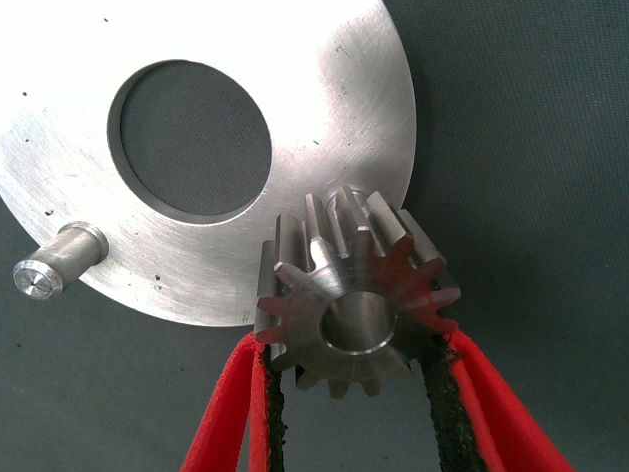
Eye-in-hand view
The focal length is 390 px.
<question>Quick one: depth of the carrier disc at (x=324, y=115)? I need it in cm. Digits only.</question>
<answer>11.1</answer>
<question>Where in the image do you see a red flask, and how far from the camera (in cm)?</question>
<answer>Can't see any red flask.</answer>
